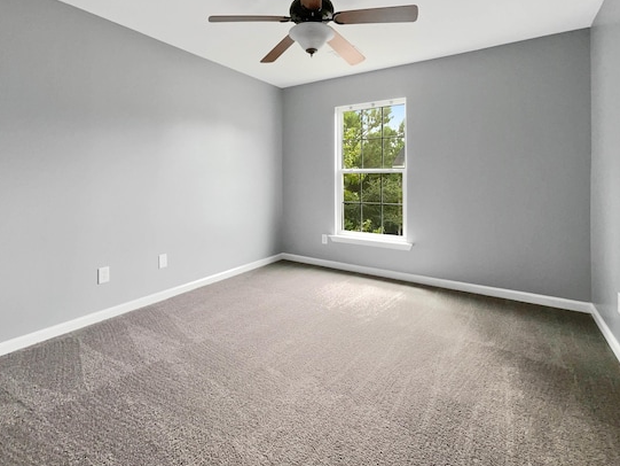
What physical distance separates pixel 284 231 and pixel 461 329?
2867 mm

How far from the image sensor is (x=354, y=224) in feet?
14.9

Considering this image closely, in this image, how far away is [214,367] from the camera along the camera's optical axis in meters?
2.18

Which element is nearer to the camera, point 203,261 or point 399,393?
point 399,393

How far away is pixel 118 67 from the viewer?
2.88 metres

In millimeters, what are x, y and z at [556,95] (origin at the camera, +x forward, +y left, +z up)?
(3087, -2184, 1218)

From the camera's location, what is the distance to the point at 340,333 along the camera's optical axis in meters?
2.68

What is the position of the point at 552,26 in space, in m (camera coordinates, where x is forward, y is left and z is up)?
(2.93, -2.05, 1.74)

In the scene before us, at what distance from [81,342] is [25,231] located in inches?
34.7

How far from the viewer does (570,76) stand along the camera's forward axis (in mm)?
3024

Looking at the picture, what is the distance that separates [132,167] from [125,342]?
150 cm

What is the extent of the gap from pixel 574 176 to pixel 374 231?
2.06m

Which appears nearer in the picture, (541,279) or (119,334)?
(119,334)

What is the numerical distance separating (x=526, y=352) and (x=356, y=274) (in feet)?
7.01

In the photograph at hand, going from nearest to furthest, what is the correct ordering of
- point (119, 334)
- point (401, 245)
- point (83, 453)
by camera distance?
point (83, 453), point (119, 334), point (401, 245)

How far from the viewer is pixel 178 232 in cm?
353

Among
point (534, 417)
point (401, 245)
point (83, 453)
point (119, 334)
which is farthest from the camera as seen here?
point (401, 245)

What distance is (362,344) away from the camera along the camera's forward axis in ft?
8.20

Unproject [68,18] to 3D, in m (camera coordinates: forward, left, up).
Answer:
(2.52, 1.82, 1.60)

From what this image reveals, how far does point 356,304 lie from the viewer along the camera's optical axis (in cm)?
329

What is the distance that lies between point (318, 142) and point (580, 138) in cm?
275

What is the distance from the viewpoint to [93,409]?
1779 millimetres

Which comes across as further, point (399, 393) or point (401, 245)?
point (401, 245)
